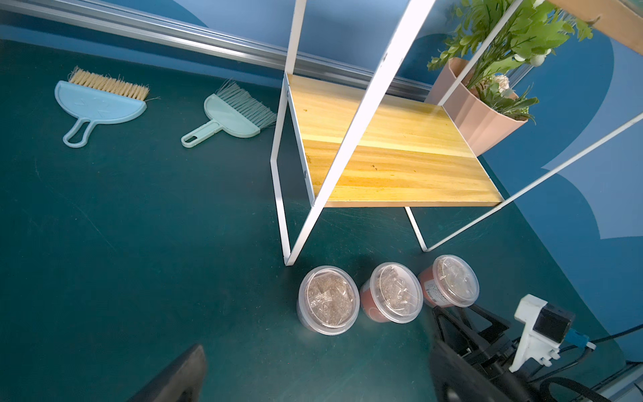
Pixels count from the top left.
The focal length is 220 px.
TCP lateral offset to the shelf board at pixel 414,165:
0.124 m right
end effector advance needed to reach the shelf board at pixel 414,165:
0.222 m
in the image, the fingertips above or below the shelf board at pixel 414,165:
below
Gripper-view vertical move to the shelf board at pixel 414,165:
up
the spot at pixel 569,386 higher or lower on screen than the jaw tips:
lower
